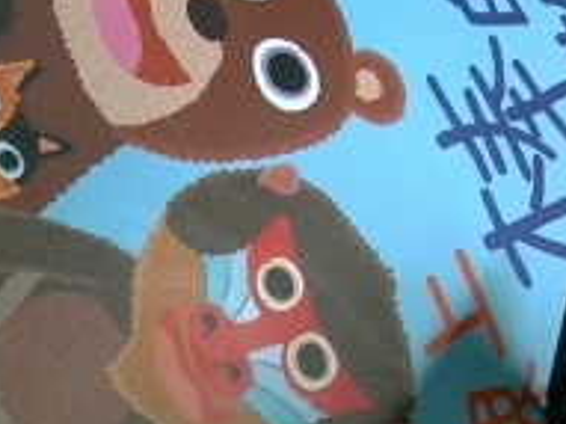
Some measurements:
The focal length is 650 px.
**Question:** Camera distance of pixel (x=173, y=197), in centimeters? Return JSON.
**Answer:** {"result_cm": 7.3}

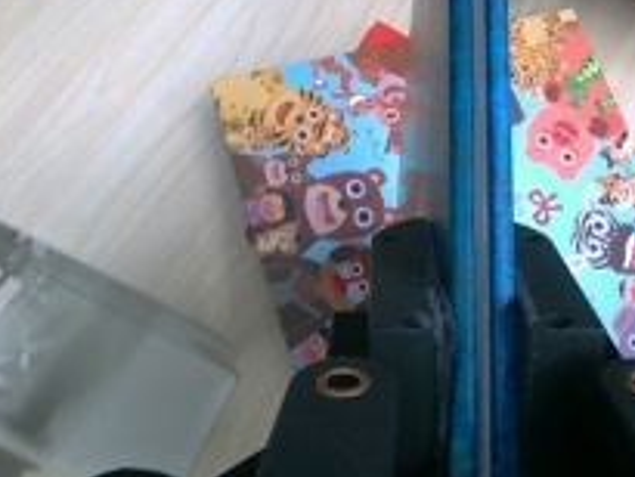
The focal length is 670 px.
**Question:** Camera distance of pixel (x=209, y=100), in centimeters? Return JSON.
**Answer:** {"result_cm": 44.4}

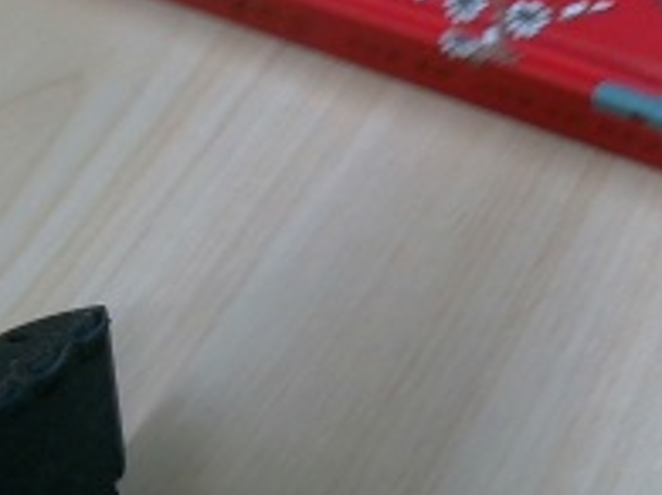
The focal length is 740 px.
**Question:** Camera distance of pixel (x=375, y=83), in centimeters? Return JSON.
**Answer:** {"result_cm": 12.6}

